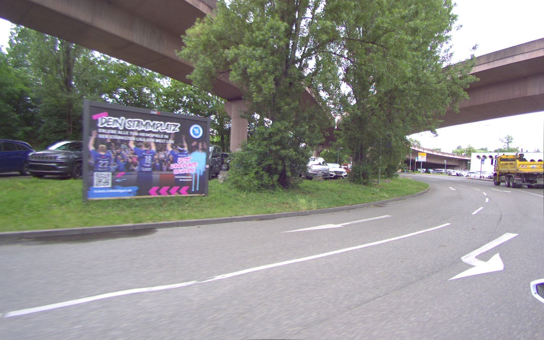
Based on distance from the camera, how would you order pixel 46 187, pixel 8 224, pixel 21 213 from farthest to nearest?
pixel 46 187 > pixel 21 213 > pixel 8 224

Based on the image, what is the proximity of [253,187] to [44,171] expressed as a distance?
27.1ft

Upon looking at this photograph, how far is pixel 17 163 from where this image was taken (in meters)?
11.8

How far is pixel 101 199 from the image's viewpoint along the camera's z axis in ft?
27.4

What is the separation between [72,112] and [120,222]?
89.3 feet

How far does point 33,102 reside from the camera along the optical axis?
83.4ft

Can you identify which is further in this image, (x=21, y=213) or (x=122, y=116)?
(x=122, y=116)

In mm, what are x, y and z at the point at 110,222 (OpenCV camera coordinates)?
(-3826, 1137, 6536)

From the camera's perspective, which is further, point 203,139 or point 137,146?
point 203,139

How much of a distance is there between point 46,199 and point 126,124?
3.04 m

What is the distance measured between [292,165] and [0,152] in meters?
11.7

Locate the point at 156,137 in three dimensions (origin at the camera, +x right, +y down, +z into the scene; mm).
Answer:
(-3820, -1078, 9097)

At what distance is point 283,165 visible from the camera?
42.2 feet

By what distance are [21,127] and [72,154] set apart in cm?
2101

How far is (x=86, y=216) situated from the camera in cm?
671

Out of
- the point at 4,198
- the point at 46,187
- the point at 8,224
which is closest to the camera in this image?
the point at 8,224

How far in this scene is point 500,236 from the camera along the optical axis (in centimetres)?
681

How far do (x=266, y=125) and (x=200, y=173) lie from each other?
3590mm

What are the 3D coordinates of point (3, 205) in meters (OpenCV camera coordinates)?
(-6.72, 0.81, 6.94)

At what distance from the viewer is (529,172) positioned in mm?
26824

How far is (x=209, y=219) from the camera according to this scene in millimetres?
7668

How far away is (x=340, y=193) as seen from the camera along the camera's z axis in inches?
510
